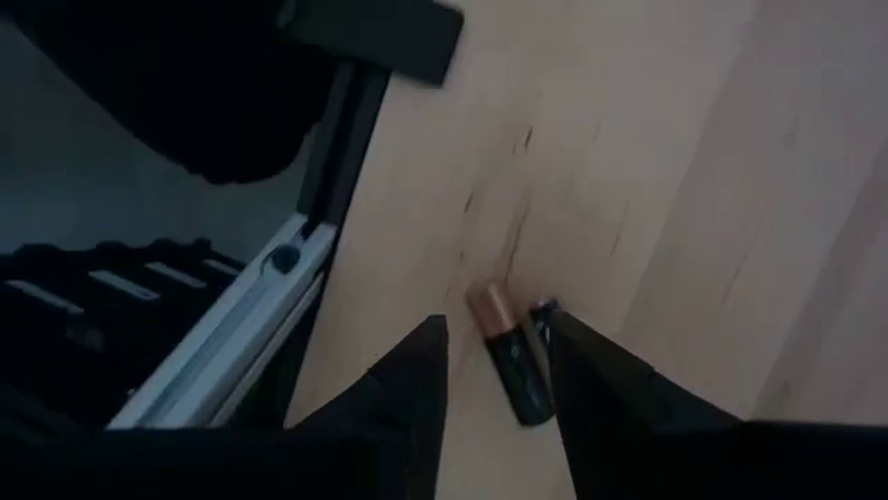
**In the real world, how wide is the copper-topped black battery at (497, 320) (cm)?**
About 1.3 cm

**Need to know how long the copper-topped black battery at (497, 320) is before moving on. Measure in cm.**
About 5.0 cm

